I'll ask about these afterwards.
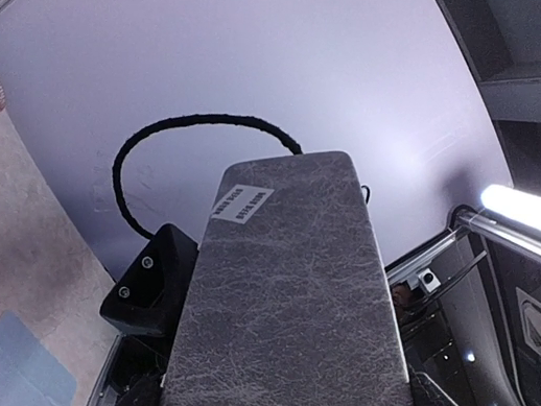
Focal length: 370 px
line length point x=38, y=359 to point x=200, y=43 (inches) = 24.5
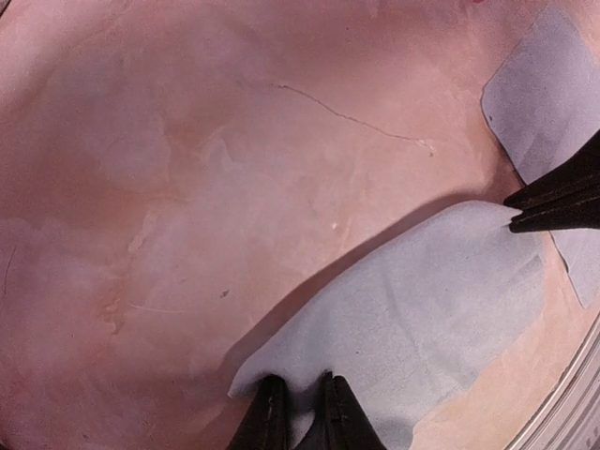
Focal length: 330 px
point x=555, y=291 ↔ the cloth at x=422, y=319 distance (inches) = 3.3
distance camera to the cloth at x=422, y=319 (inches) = 4.1
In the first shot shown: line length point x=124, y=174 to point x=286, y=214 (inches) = 25.7
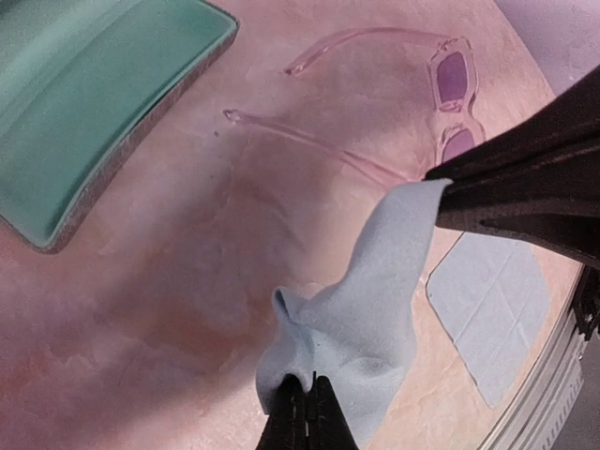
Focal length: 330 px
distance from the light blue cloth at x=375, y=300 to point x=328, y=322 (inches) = 0.6
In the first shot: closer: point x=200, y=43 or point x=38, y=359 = point x=38, y=359
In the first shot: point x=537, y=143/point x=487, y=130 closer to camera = point x=487, y=130
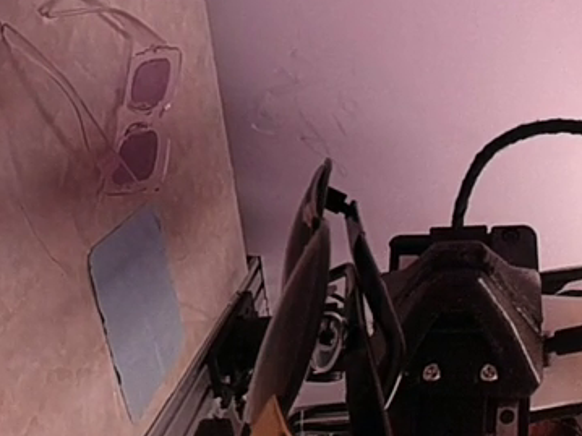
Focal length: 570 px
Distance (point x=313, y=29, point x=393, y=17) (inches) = 4.6
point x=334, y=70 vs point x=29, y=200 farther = point x=334, y=70
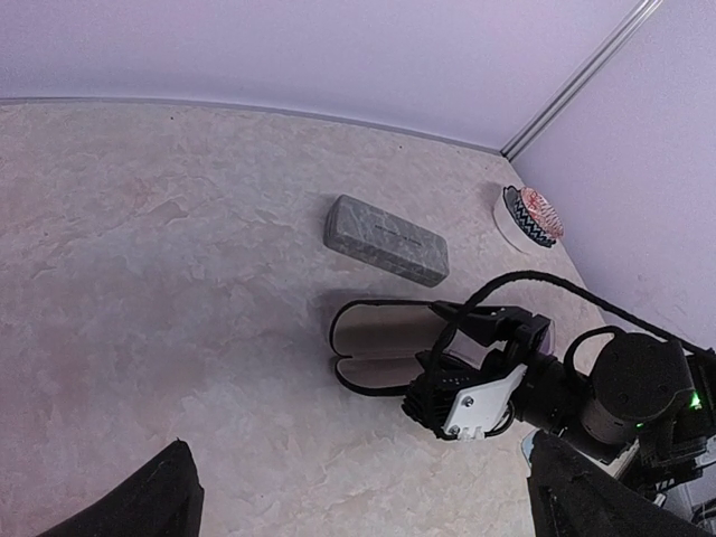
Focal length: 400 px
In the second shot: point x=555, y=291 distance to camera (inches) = 4.9
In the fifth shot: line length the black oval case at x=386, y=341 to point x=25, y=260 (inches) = 14.6
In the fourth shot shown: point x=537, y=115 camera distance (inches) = 30.6
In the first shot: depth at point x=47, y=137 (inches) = 26.8
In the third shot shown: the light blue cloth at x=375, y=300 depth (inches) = 3.6
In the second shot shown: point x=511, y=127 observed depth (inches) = 4.5
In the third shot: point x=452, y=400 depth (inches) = 7.6
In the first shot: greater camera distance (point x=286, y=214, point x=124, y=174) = point x=124, y=174
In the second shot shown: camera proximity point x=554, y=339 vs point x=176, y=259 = point x=176, y=259
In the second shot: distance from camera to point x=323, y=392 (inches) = 3.2
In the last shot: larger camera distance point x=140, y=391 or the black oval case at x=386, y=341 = black oval case at x=386, y=341
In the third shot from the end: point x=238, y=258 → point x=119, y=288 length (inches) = 2.4
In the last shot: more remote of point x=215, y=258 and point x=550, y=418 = point x=215, y=258
